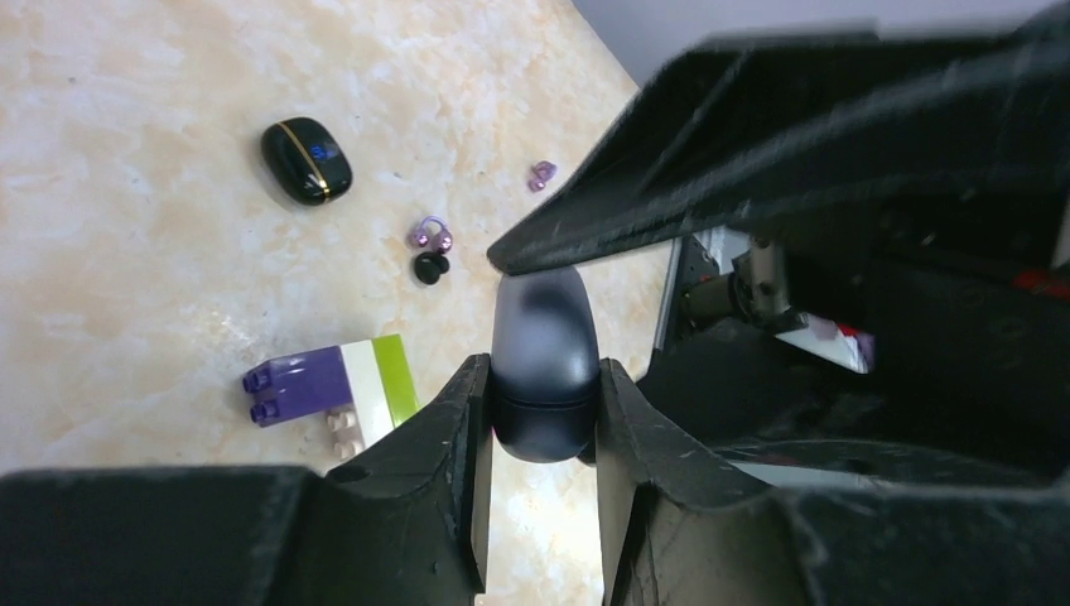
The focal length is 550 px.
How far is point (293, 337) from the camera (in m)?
0.31
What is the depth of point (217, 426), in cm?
27.4
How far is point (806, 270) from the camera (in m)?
0.16
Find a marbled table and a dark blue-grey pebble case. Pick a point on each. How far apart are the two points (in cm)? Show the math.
Marbled table: pixel (152, 76), depth ≈ 29.5 cm
Dark blue-grey pebble case: pixel (544, 332), depth ≈ 12.6 cm
Offset across the image ≈ 25.2 cm
Depth offset = 29.5 − 12.6 = 16.9 cm
Total distance = √(offset across the image² + depth offset²) = √(25.2² + 16.9²) = 30.3 cm
